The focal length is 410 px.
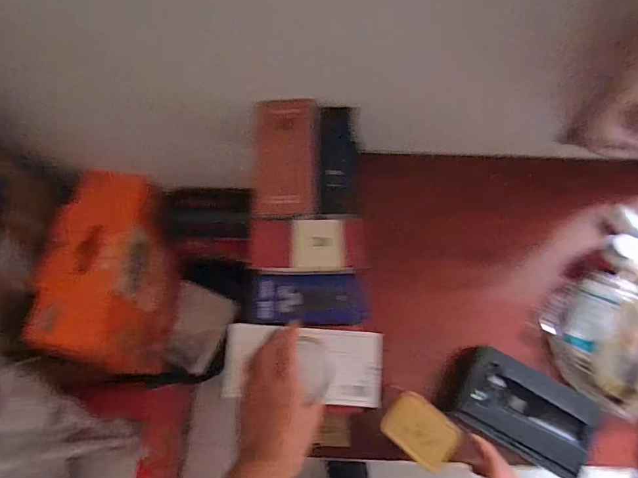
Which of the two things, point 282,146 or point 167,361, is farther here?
point 167,361

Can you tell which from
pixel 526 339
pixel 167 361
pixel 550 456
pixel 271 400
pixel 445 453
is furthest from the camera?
pixel 167 361

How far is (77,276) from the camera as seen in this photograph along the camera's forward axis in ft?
2.703

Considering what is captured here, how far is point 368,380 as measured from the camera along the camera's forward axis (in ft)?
1.844

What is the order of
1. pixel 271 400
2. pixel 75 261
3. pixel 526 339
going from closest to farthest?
pixel 271 400 < pixel 526 339 < pixel 75 261

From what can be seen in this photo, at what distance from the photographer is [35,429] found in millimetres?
717

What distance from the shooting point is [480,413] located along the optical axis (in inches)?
24.21

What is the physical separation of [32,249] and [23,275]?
2.20 inches

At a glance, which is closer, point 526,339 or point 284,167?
point 284,167

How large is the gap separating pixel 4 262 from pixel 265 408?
65.6cm

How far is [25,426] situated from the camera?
698 mm

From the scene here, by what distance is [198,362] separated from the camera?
100.9cm

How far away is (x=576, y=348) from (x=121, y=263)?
2.894 feet

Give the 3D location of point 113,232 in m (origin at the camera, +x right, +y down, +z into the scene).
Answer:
(-0.458, -0.014, 0.903)

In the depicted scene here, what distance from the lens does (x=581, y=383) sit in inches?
25.58

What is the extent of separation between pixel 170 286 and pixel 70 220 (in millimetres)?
274

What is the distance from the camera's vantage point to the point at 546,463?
0.584m

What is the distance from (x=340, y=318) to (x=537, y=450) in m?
0.345

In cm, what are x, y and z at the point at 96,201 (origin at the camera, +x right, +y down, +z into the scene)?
(-50.6, -8.6, 92.3)

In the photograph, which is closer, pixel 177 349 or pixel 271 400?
pixel 271 400

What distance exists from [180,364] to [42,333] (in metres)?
0.322

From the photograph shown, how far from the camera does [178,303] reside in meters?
1.045

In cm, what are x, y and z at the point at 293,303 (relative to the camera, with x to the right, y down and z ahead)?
(-3.8, 9.4, 58.9)
